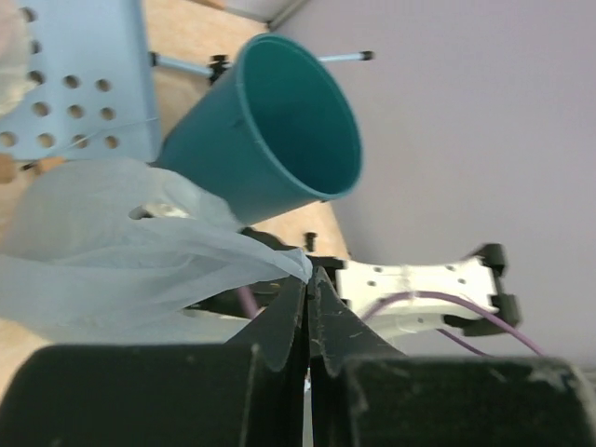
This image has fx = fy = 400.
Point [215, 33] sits thirty-five inches from the camera.
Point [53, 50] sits twenty-two inches from the camera.
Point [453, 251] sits thirty-five inches from the camera.
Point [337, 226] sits thirty-nine inches from the camera.
